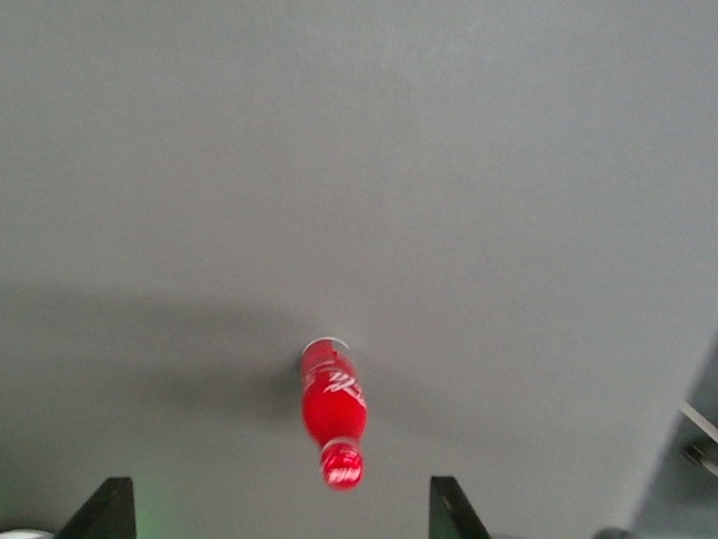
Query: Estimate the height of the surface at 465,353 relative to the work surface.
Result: 0 millimeters.
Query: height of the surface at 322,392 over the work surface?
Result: 130 millimeters.
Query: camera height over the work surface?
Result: 468 millimeters.
